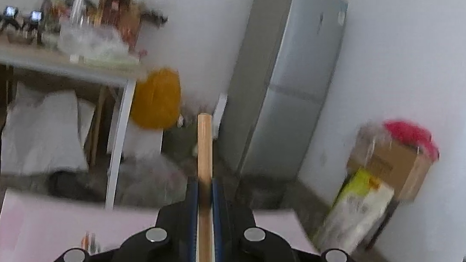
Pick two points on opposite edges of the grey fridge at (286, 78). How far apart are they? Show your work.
Real size: about 80.8 cm
Opposite edges: (236, 64), (327, 90)
Size in pixels = sqrt((327 - 236)^2 + (90 - 64)^2) = 95 px
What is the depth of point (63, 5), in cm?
148.2
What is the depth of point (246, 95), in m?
2.07
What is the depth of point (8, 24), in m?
1.07
